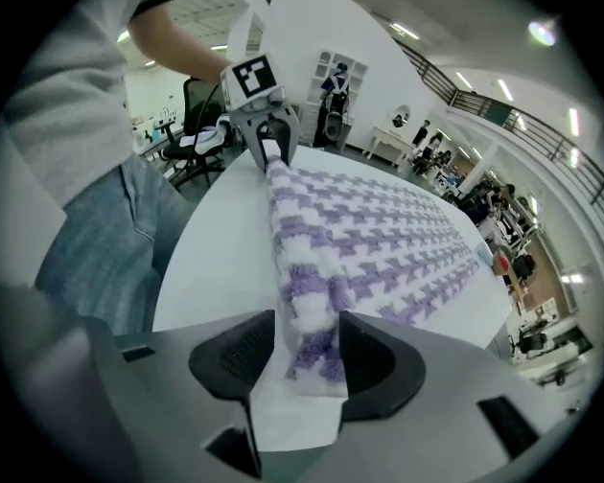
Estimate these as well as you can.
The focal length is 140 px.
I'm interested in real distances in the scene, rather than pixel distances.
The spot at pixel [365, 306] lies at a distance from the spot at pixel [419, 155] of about 6060 mm.
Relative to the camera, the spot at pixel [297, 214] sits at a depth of 164 mm.
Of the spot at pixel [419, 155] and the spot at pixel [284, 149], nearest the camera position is the spot at pixel [284, 149].
